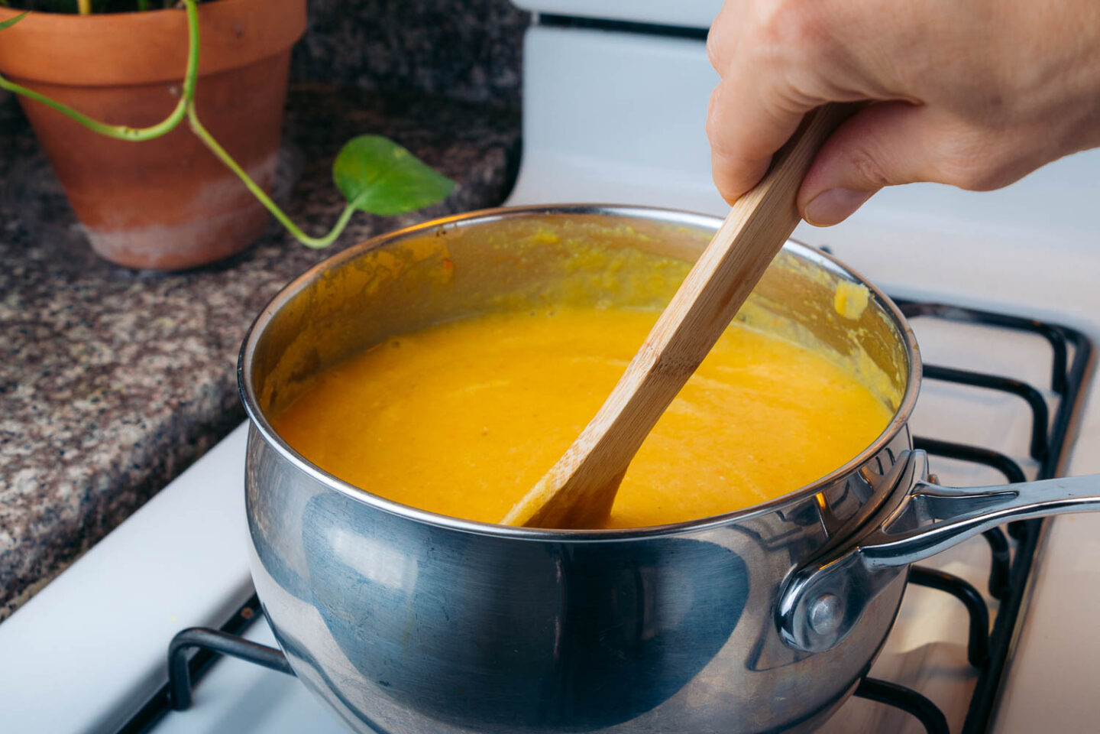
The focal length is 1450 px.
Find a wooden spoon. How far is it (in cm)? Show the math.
Pixel: (679, 339)
Opposite edges: (550, 524), (840, 105)
Apparent size = sqrt((840 - 550)^2 + (524 - 105)^2) = 510 px
Actual size ≈ 15.3 cm
Depth = focal length * actual size / apparent size = 1450 * 15.3 / 510 = 43.5 cm
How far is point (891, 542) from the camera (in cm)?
39.9
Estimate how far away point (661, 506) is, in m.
0.503
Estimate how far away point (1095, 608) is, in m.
0.492
